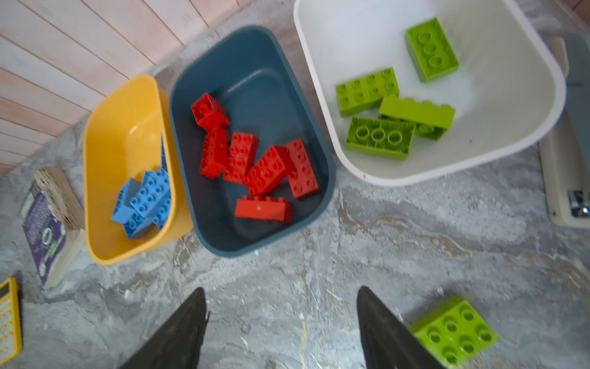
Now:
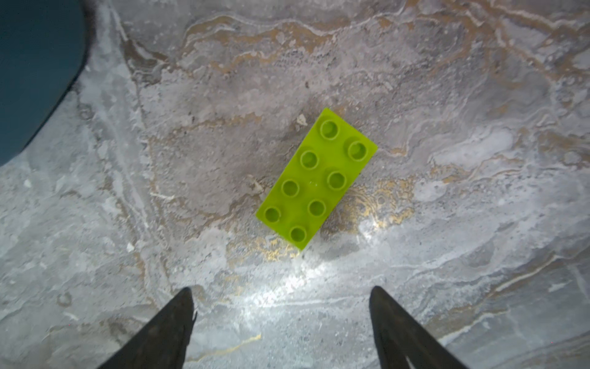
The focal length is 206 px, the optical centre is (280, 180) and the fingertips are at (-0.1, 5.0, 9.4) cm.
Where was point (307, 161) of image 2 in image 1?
[450, 326]
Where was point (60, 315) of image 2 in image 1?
[238, 337]
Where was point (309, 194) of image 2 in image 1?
[446, 346]
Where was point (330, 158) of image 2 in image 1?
[465, 331]
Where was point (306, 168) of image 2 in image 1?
[448, 330]
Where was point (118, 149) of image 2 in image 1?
[317, 257]
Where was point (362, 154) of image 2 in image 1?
[488, 340]
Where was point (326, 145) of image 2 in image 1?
[464, 322]
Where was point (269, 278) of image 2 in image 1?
out of view
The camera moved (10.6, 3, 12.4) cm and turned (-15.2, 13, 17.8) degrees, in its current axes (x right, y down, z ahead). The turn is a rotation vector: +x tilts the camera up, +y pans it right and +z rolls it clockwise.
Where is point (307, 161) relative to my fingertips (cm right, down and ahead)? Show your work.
Same point in image 1: (450, 326)
Lens distortion: small
Without the rotation = (450, 326) rotated by (15.2, -13, -17.8) degrees = (391, 205)
Disparity in x = 391 - 307 = 84 px
Pixels from centre = 391 - 280 = 111 px
Depth = (focal length × move right - pixels from centre × move ahead) / disparity = (206 × 10.6 - 111 × 12.4) / 84 = (2183.6 - 1376.4) / 84 = 807.2 / 84 = 9.6 cm
Right of the camera = (x - centre x) × depth / focal length = (307 - 280) × 9.6 / 206 = 1.3 cm
Down from the camera = (y - centre y) × depth / focal length = (161 - 180) × 9.6 / 206 = -0.9 cm
From the fingertips = (right, down, depth) - fingertips = (1.3, -0.9, 9.6) - (-0.1, 5.0, 9.4) = (1.4, -5.9, 0.2) cm
If I closed now, would that point be between the fingertips? no
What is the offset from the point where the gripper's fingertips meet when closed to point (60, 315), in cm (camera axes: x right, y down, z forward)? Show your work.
Same point in image 1: (238, 337)
Lens distortion: small
Without the rotation = (238, 337) rotated by (15.2, -13, -17.8) degrees = (236, 280)
Disparity in x = 236 - 60 = 176 px
Pixels from centre = 236 - 280 = -44 px
Depth = (focal length × move right - pixels from centre × move ahead) / disparity = (206 × 10.6 - (-44) × 12.4) / 176 = (2183.6 - (-545.6)) / 176 = 2729.2 / 176 = 15.5 cm
Right of the camera ≈ -16.6 cm
Down from the camera ≈ 9.6 cm
From the fingertips = (right, down, depth) - fingertips = (-16.6, 9.6, 15.5) - (-0.1, 5.0, 9.4) = (-16.5, 4.6, 6.1) cm
If I closed now, would that point be between the fingertips? no
